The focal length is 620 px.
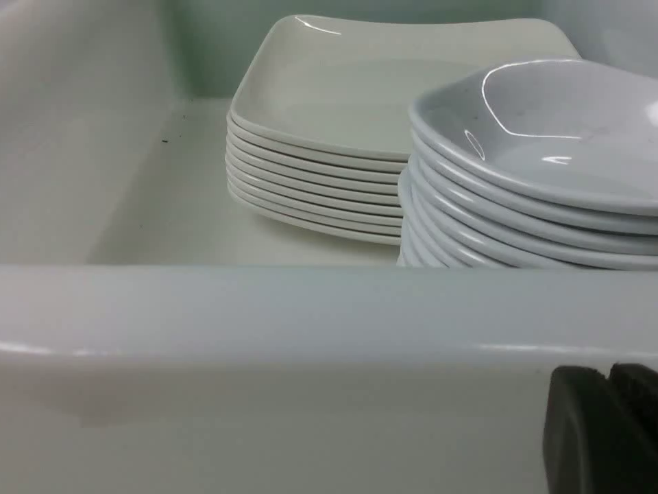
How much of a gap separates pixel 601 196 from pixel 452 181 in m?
0.044

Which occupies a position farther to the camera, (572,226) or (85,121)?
(85,121)

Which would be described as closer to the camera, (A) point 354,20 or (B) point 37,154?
(B) point 37,154

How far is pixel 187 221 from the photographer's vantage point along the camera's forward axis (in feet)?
1.426

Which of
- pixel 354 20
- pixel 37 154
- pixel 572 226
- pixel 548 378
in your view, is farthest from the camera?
pixel 354 20

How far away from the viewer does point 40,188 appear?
14.14 inches

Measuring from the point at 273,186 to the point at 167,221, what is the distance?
3.96 inches

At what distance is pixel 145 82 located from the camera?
50.4cm

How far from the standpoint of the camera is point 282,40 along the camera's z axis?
1.568 ft

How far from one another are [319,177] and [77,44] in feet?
0.592

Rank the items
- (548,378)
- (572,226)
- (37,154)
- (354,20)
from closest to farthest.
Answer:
(548,378) → (572,226) → (37,154) → (354,20)

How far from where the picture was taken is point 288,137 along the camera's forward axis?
35.1 centimetres

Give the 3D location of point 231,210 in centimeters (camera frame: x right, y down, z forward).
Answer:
(-6.9, -2.6, 44.3)

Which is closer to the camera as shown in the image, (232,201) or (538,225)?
(538,225)

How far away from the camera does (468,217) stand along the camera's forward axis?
18.4cm

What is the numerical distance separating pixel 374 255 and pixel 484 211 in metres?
0.216

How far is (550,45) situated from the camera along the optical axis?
47.6cm

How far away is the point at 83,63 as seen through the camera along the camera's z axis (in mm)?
408

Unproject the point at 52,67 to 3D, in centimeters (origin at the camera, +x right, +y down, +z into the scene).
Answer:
(-16.1, -10.5, 37.3)

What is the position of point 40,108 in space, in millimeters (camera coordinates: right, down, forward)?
(-162, -78, 360)

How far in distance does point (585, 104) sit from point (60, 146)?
0.972ft

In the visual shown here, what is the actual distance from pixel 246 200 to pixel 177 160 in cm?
13.4

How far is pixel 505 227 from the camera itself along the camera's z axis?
0.587 ft
